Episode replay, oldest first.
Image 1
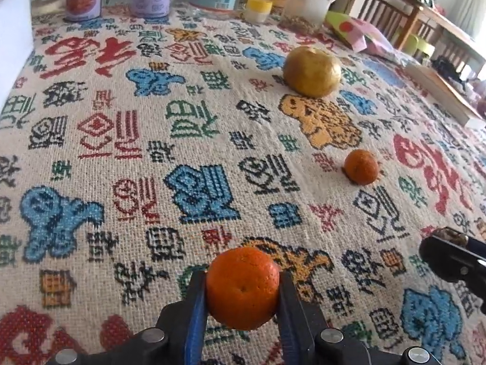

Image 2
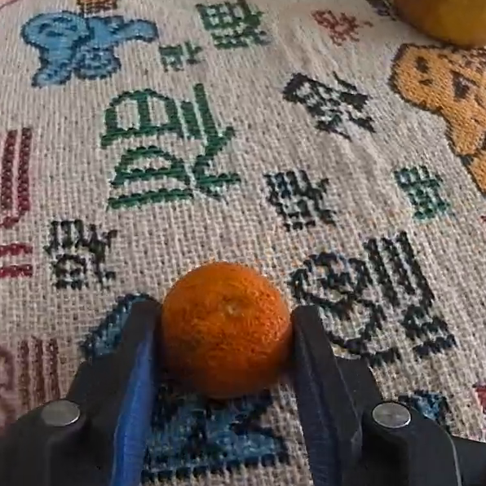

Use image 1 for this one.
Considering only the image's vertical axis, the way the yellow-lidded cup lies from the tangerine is up.
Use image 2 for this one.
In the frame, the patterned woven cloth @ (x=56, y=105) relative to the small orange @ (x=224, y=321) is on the left.
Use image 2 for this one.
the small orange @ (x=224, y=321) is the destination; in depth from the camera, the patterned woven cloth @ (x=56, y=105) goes closer
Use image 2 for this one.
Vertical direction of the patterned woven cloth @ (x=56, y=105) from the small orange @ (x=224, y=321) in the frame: up
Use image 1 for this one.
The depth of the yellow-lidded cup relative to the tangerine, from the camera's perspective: farther.
